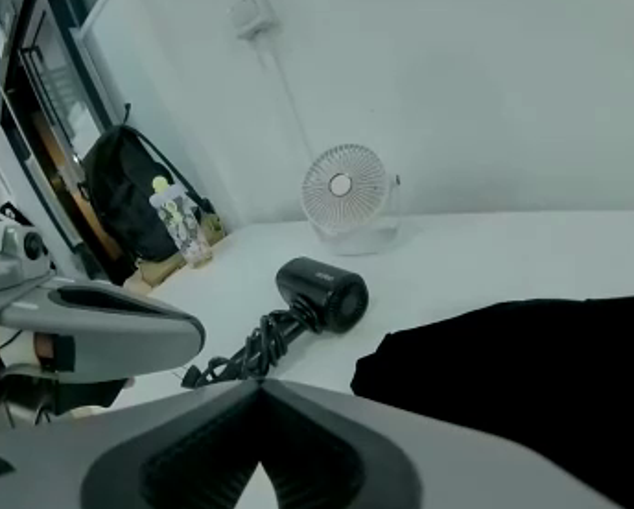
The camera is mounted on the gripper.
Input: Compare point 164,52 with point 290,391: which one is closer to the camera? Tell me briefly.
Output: point 290,391
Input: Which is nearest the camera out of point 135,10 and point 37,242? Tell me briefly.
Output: Point 37,242 is in front.
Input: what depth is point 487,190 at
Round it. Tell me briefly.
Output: 53 centimetres, roughly.
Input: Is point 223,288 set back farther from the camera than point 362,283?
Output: yes
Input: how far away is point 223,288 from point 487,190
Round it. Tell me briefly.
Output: About 57 centimetres apart.
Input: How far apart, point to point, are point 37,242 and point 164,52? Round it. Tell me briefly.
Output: roughly 77 centimetres
